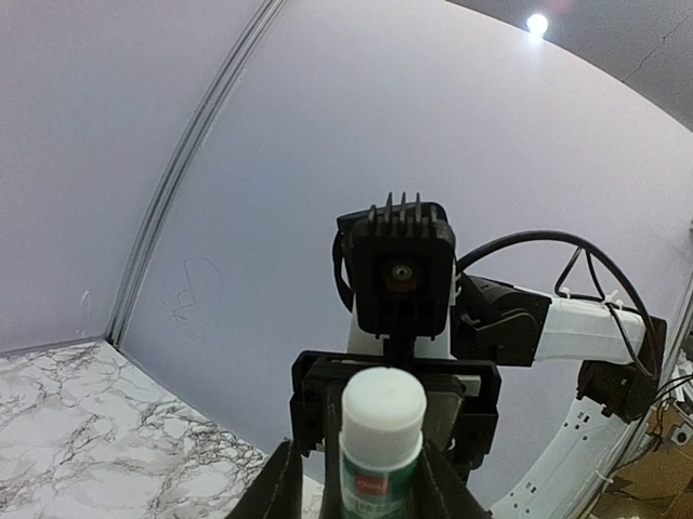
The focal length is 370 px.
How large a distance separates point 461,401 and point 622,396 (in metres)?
0.320

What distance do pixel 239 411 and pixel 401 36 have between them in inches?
31.06

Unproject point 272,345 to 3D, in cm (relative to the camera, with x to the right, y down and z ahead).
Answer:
(-14.4, 14.0, 63.0)

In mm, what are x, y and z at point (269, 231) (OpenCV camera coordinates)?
(-151, -63, 641)

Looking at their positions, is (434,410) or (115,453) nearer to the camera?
(434,410)

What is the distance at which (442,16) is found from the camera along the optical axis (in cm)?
60.4

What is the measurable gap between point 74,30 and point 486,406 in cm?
61.2

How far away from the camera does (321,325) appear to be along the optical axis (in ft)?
2.026

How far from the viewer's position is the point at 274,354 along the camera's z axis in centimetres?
62.9

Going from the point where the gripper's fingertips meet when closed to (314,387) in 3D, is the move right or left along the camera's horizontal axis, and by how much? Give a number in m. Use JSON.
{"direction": "left", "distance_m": 0.018}

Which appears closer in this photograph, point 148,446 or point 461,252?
point 148,446

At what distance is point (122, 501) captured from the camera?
0.307 metres

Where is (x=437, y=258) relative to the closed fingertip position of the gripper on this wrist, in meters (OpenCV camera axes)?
(0.028, -0.056, 0.030)

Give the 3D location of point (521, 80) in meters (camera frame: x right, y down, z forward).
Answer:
(0.314, -0.348, 0.574)

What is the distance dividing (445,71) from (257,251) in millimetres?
481

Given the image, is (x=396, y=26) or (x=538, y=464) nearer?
(x=538, y=464)

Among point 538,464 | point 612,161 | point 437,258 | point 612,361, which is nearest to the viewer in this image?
point 437,258

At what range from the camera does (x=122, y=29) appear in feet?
1.302

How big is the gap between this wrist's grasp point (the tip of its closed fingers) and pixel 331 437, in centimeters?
4.2

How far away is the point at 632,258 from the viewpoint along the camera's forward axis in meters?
0.529

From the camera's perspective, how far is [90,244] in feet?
1.770

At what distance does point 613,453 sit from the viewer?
20.00 inches

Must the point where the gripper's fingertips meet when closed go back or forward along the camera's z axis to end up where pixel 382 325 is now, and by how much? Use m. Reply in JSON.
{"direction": "forward", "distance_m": 0.050}

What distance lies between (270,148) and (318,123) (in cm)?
10.2

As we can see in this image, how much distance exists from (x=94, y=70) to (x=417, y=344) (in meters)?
0.571

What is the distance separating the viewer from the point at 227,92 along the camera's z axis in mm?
670

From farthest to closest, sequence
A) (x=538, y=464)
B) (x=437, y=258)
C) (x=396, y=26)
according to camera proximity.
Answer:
(x=396, y=26) → (x=538, y=464) → (x=437, y=258)
